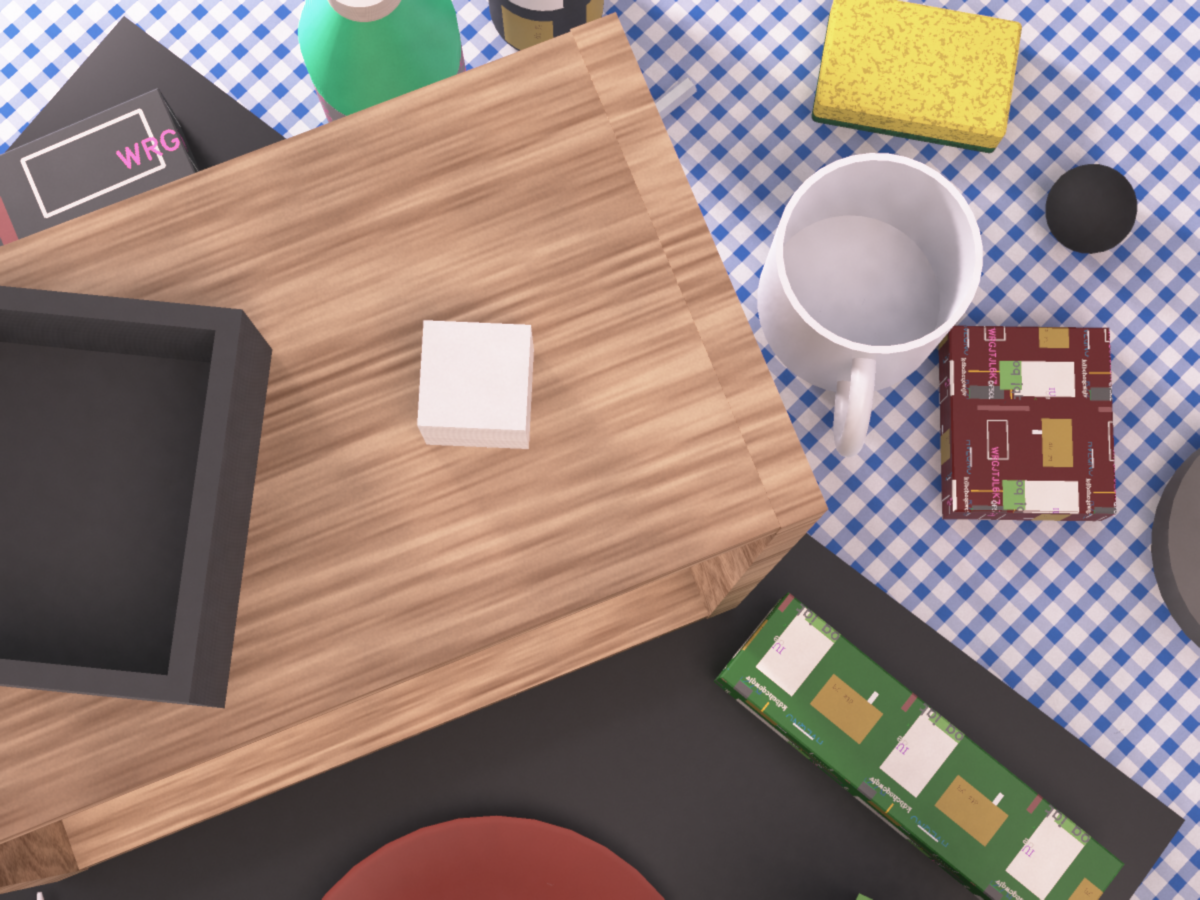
### Is the cube at x=476, y=384 at a shallower depth than the sponge at x=917, y=73? Write 1 for yes and 0 for no.
1

### Is the spot at pixel x=442, y=270 at a shallower depth than the box at x=911, y=764? Write 1 for yes and 0 for no.
1

### Is the spot at pixel x=304, y=170 at a shallower depth than the spot at pixel x=1080, y=481? Write 1 for yes and 0 for no.
1

### Is the spot at pixel x=88, y=133 at a shallower depth than the spot at pixel x=580, y=28? Write 1 for yes and 0 for no.
0

